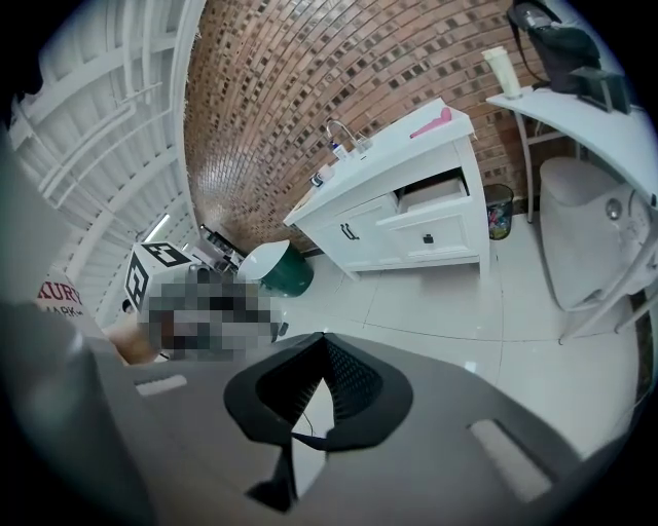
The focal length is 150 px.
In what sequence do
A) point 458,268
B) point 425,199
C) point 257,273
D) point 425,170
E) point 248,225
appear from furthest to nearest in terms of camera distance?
point 248,225
point 257,273
point 458,268
point 425,199
point 425,170

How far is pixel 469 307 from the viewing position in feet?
2.10

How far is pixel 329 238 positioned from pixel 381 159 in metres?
0.63

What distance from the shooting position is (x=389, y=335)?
856mm

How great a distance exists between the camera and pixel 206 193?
94.36 inches

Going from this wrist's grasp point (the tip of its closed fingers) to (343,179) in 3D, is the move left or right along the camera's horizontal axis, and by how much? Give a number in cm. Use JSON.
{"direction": "right", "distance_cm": 7.1}

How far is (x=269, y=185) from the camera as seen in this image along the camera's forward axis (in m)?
1.61

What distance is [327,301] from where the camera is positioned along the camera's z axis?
1.44 meters

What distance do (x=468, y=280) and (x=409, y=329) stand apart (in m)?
0.45

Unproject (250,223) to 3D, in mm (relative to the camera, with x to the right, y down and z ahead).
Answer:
(-1365, -630, 2506)

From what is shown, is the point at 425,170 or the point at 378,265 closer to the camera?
the point at 425,170

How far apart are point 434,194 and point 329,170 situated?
79.0cm

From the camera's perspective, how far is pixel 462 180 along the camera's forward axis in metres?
0.43

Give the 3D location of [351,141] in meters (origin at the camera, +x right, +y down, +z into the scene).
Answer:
(0.151, -0.800, 0.895)

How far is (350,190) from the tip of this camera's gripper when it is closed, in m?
0.68

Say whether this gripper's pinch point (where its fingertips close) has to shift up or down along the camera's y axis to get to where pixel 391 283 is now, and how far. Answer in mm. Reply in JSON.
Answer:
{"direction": "down", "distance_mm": 121}

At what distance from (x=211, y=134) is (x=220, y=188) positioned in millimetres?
945

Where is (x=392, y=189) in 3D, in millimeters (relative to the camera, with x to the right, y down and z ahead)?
(257, -284, 573)

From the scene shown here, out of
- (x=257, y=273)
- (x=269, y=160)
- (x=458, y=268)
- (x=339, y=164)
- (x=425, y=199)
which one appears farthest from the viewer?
(x=257, y=273)

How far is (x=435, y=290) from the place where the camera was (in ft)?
2.74

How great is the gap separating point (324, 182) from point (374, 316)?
3.442 ft

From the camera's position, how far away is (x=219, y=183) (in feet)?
6.47

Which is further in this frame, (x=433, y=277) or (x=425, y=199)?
(x=433, y=277)

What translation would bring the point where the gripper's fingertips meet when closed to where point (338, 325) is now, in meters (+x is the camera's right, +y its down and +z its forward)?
(0.087, 0.467, 1.064)

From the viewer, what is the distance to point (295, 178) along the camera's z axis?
4.571ft

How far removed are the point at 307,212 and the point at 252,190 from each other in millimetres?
1421

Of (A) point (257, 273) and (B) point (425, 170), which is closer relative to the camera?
(B) point (425, 170)
